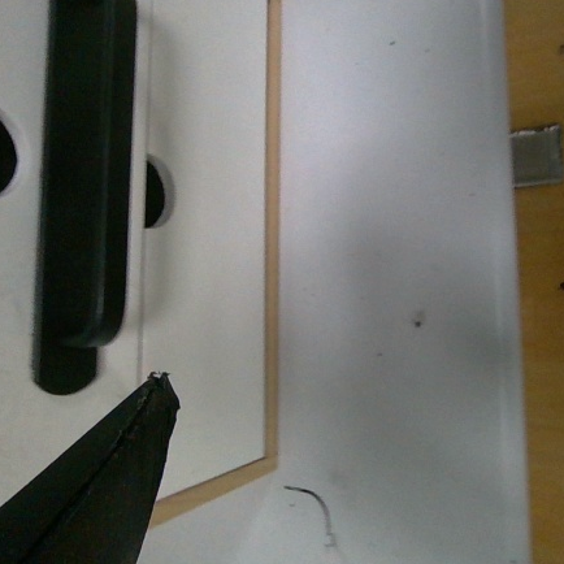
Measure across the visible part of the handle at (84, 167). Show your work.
Actual span: about 4.1 cm
Endpoints: (41, 166), (131, 170)
Apparent span = sqrt((131 - 41)^2 + (170 - 166)^2) = 90 px
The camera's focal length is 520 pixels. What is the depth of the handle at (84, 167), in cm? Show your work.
Depth = focal length * actual span / apparent span = 520 * 4.1 / 90 = 23.7 cm
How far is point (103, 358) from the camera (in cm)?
24.4
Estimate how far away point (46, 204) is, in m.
0.224
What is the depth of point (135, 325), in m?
0.261
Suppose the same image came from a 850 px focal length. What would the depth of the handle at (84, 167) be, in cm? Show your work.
Depth = focal length * actual span / apparent span = 850 * 4.1 / 90 = 38.7 cm
